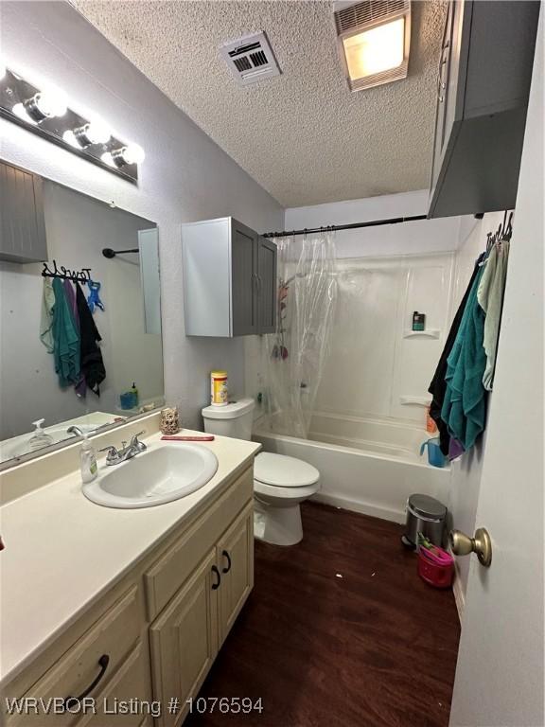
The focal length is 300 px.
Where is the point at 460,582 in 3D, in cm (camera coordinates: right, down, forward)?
(92, 107, 145)

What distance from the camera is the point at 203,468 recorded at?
3.83 feet

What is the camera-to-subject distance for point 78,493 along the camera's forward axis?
3.14 feet

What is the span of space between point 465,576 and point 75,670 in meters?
1.56

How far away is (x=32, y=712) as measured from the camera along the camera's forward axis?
1.73ft

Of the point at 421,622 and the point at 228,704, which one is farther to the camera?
the point at 421,622

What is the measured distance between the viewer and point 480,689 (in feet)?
1.85

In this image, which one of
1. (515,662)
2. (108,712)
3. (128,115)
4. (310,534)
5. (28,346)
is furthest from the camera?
(310,534)

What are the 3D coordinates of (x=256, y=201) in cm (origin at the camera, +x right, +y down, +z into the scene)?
(-12, -125, 227)

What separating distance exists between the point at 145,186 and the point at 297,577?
6.91 feet

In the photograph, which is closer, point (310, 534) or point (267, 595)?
point (267, 595)

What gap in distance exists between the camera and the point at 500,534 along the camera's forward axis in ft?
1.74

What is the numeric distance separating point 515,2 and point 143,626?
1.57 metres

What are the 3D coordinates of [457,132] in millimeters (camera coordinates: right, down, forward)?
(425, -529, 679)

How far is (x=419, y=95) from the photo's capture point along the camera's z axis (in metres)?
1.35

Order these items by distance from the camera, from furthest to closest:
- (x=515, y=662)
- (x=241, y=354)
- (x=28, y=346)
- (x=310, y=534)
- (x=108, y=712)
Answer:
(x=241, y=354) → (x=310, y=534) → (x=28, y=346) → (x=108, y=712) → (x=515, y=662)

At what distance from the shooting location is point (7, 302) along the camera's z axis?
0.90 meters

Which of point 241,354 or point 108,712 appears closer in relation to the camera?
point 108,712

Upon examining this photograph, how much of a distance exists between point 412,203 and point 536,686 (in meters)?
2.71

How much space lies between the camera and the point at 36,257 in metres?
0.97

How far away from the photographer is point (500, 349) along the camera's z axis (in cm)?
60

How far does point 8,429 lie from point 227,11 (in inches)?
61.9

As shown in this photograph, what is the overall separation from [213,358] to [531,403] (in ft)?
5.42
